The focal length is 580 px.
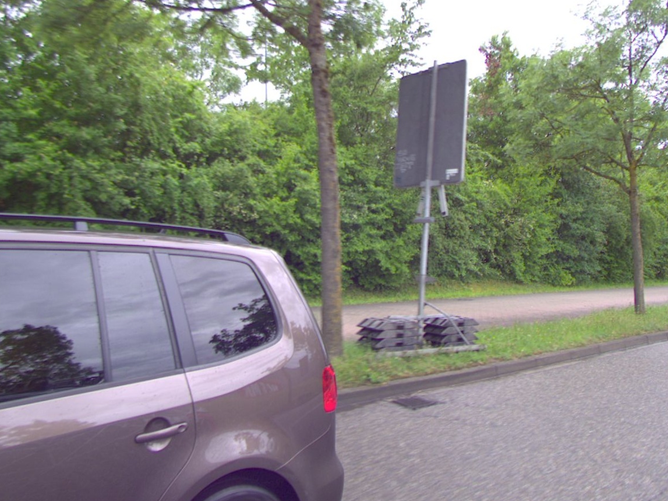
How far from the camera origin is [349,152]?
17908 mm

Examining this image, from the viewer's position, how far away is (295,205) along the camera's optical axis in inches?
611

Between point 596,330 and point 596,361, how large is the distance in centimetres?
196

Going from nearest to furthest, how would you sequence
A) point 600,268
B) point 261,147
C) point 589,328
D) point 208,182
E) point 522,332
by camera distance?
point 522,332 < point 589,328 < point 208,182 < point 261,147 < point 600,268

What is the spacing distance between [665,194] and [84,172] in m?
30.0

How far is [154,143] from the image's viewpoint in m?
12.7

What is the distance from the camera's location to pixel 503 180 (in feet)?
83.8

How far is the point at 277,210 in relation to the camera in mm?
14760

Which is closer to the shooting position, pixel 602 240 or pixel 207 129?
pixel 207 129

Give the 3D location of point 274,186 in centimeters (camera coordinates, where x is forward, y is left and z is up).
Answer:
(1488, 155, 158)

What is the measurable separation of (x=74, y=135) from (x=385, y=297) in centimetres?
872

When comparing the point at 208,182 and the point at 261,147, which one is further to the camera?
the point at 261,147

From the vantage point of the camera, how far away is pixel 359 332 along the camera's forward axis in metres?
7.56

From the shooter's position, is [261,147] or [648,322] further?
[261,147]

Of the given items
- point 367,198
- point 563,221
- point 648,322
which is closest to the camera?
point 648,322

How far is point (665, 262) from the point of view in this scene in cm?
3244

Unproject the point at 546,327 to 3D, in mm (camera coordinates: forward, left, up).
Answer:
(10668, -3906, -1359)

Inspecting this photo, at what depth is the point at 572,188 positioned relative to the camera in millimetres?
27196

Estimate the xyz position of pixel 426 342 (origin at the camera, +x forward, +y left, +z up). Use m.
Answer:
(8.05, -1.28, -1.23)

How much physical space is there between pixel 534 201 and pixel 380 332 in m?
19.4

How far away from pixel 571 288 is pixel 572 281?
2.45 metres

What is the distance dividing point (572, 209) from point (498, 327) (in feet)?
55.7

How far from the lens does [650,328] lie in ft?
37.9
